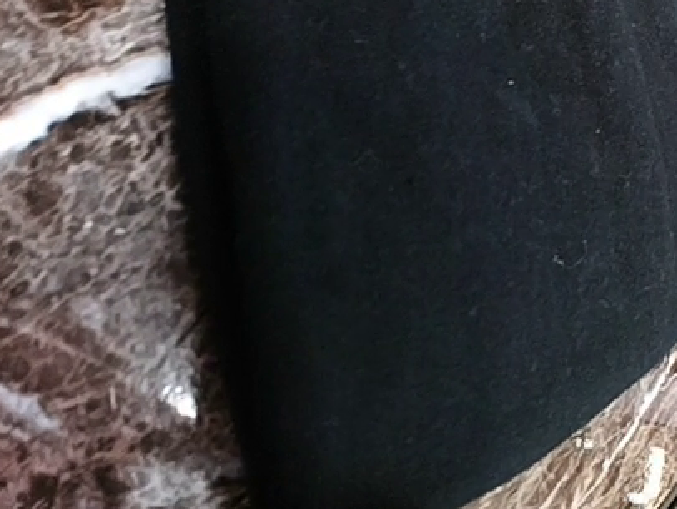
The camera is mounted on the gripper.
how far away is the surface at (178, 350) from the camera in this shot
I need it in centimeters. 8.2 centimeters
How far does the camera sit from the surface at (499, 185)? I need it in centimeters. 11.7 centimeters
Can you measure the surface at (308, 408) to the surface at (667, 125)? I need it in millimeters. 153 millimeters
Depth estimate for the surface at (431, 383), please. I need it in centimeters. 11.0 centimeters
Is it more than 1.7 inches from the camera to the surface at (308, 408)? yes
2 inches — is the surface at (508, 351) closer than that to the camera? no
